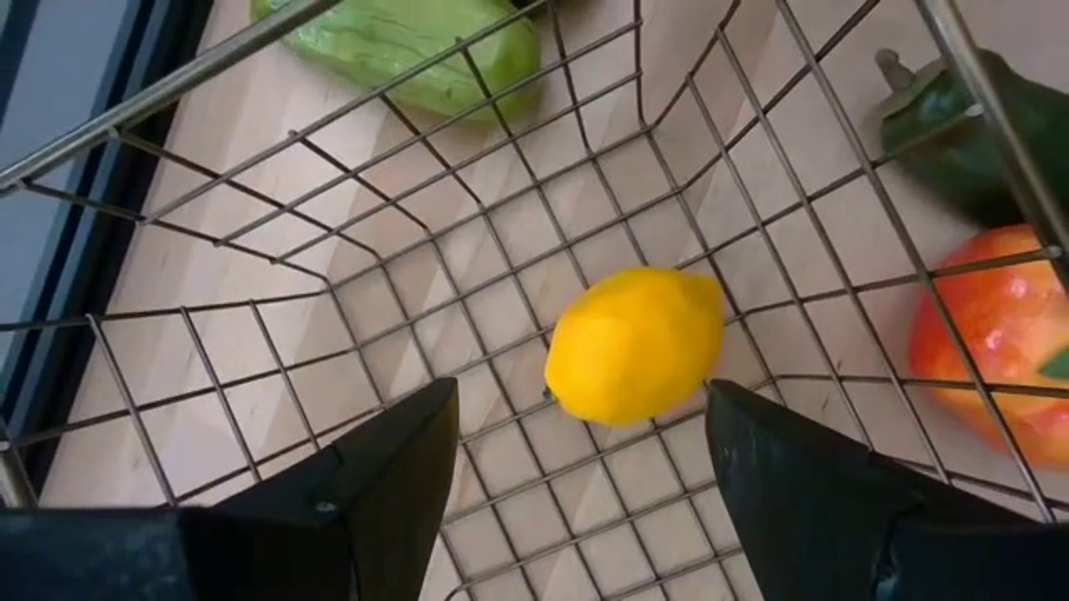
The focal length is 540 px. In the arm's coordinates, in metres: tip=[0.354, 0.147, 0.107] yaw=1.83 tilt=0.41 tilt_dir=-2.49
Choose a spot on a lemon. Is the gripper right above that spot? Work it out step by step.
Lemon: at (635, 344)
Going straight down, the gripper lands at: (606, 367)
Gap right in the image ~ 0.010 m
Gap up in the image ~ 0.008 m
Image right, in the arm's axes = (cos(yaw), sin(yaw)) = (cos(1.83), sin(1.83)) = (-0.256, 0.967)
Image up, in the arm's axes = (-sin(yaw), cos(yaw)) = (-0.967, -0.256)
Move = gap right * image right + gap up * image up = 0.010 * (-0.256, 0.967) + 0.008 * (-0.967, -0.256) = (-0.010, 0.008) m
New position = tip + move = (0.354, 0.147) + (-0.010, 0.008) = (0.344, 0.155) m
Length of the move = sqrt((-0.010)**2 + 0.008**2) = 0.013 m
Lined up (within 0.02 m)? 0.013 < 0.02, so yes
